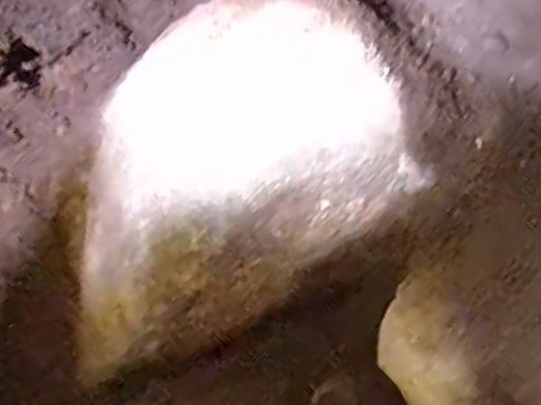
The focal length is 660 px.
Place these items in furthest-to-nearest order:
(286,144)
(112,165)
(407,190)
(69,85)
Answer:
1. (69,85)
2. (112,165)
3. (407,190)
4. (286,144)

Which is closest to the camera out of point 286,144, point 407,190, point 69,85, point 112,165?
point 286,144

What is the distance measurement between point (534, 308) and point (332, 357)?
0.17 m

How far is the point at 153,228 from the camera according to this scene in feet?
1.53

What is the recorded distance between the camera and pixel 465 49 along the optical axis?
52.7 cm

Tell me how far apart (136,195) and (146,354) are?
12.1 centimetres

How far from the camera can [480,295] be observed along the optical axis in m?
0.41

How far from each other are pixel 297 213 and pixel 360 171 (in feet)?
0.17

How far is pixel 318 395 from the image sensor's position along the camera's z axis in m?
0.51

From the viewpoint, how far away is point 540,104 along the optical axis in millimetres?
485

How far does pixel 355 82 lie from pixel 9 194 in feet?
1.19

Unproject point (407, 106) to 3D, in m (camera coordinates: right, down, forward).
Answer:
(0.093, -0.065, 0.447)

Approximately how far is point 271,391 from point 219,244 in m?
0.13

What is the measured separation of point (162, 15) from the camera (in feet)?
1.94

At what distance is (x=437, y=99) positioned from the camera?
47.3 centimetres

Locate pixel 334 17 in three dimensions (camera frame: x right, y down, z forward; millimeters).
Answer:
(43, -126, 445)

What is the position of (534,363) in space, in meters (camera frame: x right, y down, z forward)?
(0.154, 0.094, 0.383)

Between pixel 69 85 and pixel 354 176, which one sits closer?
pixel 354 176

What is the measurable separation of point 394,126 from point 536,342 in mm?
161

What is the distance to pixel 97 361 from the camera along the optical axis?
0.51m

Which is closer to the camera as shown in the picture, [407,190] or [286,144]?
[286,144]

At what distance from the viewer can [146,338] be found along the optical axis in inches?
19.70

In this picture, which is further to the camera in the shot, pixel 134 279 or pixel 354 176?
pixel 134 279
